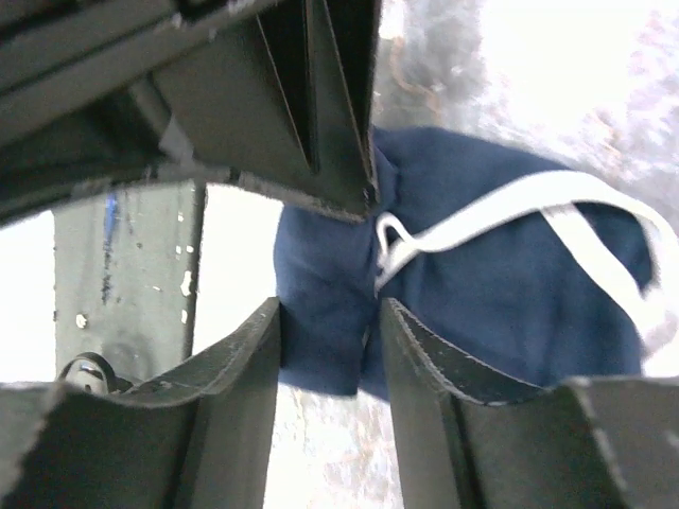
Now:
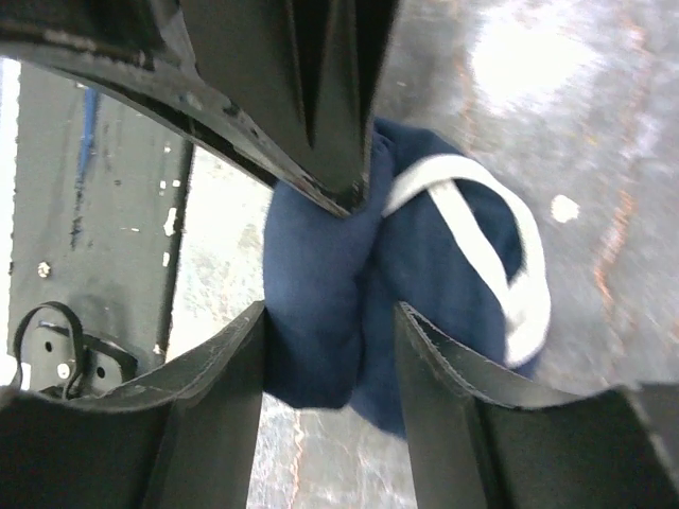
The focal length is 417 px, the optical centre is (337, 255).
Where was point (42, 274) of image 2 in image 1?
[80, 325]
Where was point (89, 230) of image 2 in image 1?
[117, 287]
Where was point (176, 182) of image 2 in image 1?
[189, 248]
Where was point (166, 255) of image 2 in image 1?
[184, 312]
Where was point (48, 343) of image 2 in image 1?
[87, 385]
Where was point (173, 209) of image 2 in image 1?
[188, 272]
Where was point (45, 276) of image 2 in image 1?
[82, 327]
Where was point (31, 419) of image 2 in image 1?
on the gripper
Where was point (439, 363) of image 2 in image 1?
on the gripper
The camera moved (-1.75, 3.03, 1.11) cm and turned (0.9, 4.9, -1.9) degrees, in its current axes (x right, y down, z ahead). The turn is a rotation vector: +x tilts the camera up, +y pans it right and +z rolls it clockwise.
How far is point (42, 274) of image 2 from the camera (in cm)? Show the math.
Same point in image 1: (80, 325)
Lens distortion: small
Corrected for the turn = (80, 325) rotated by (-0.9, -4.9, 1.9) degrees = (25, 326)
Shift in y = 326 - 274 = 52 px
Pixels from centre = 326 - 255 = 71 px
Depth = (focal length * move down - pixels from centre * move ahead) / shift = (417 * 3.03 - 71 * 1.11) / 52 = (1263.51 - 78.81) / 52 = 1184.7 / 52 = 22.8 cm
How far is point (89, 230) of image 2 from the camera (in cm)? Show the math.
Same point in image 1: (117, 287)
Lens distortion: small
Corrected for the turn = (117, 287) rotated by (-0.9, -4.9, 1.9) degrees = (68, 287)
Shift in y = 287 - 230 = 57 px
Pixels from centre = 287 - 255 = 32 px
Depth = (focal length * move down - pixels from centre * move ahead) / shift = (417 * 3.03 - 32 * 1.11) / 57 = (1263.51 - 35.52) / 57 = 1227.99 / 57 = 21.5 cm
